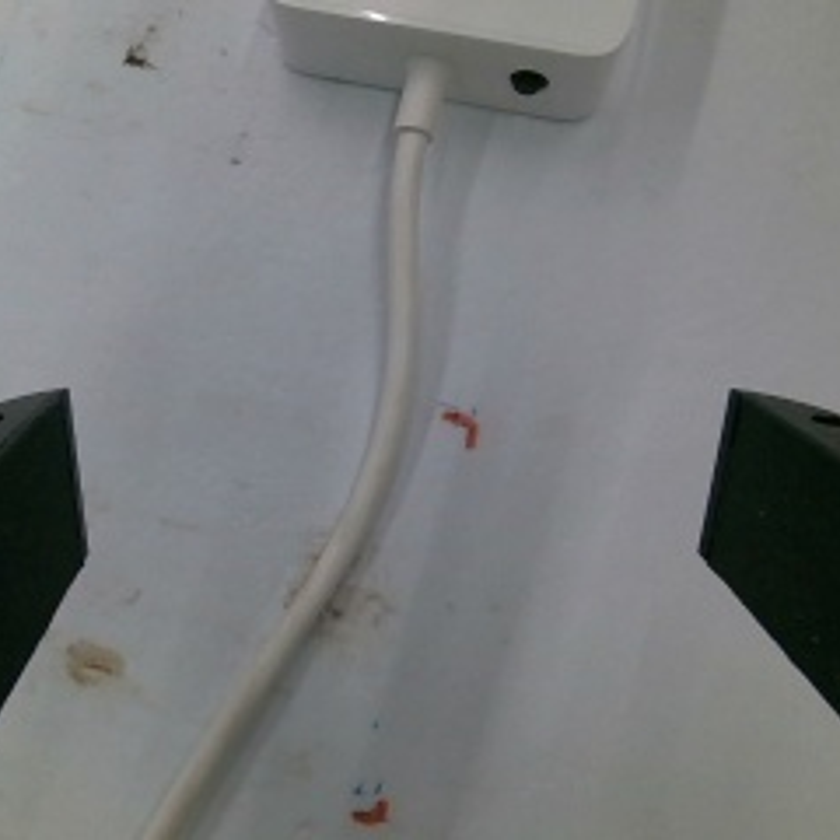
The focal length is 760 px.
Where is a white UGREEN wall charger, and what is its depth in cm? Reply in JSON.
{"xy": [530, 50], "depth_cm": 16.7}
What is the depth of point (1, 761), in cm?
19.6
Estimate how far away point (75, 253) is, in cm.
20.7
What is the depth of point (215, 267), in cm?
20.1
